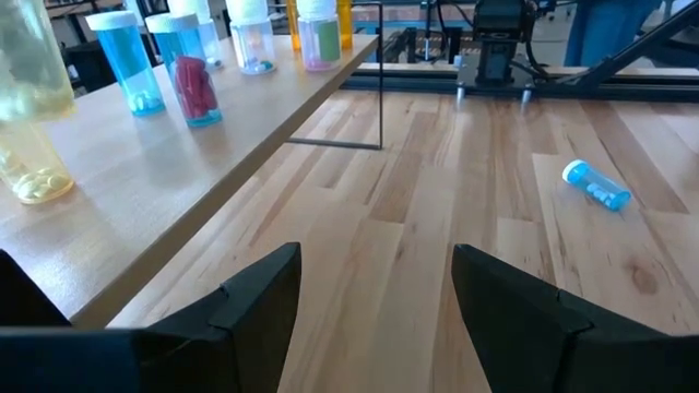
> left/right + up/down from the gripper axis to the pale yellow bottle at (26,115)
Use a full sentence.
Aligning the claw with the pale yellow bottle at (26,115) in the gripper frame takes 5.8 in to the left and 1.5 in up.
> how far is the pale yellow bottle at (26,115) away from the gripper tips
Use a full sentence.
Right now, the pale yellow bottle at (26,115) is 6.4 in from the gripper tips.
